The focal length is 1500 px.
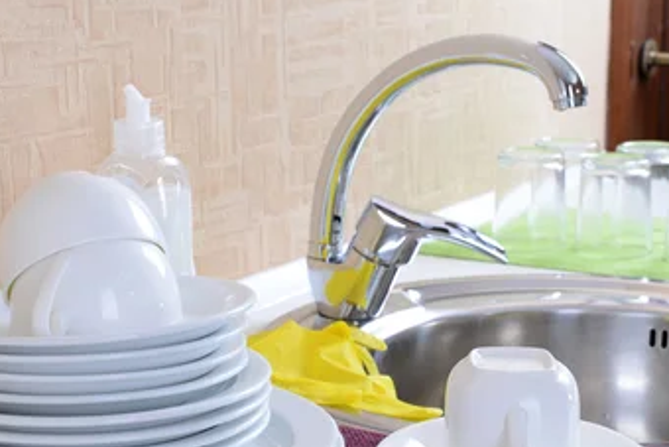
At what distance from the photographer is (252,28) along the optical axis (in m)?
1.53

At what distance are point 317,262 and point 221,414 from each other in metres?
0.54

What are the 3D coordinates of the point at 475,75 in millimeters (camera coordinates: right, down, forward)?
(193, -202, 2061)

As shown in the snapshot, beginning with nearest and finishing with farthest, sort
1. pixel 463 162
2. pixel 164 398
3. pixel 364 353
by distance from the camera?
1. pixel 164 398
2. pixel 364 353
3. pixel 463 162

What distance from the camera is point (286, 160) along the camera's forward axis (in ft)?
5.29

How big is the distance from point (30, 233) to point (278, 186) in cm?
67

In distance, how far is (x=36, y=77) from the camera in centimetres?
125

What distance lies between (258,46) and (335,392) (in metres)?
0.46

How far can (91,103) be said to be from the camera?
4.33 feet

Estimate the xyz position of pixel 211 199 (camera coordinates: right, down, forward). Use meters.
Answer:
(-0.12, -0.02, 1.50)

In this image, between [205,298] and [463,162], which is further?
[463,162]

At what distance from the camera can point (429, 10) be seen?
191cm

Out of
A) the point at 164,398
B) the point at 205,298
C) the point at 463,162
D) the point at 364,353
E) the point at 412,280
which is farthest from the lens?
the point at 463,162

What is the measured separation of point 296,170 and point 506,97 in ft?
2.02

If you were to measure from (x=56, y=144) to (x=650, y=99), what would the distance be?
194 cm

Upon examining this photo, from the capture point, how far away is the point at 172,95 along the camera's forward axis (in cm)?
142

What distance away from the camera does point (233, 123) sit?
152 cm

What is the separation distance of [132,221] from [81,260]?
0.04 metres

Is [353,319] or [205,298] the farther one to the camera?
[353,319]

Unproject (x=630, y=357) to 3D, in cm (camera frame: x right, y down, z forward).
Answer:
(31, 14, 158)

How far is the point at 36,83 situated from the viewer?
125 centimetres

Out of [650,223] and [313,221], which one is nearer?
[313,221]

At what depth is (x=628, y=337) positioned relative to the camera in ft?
5.18
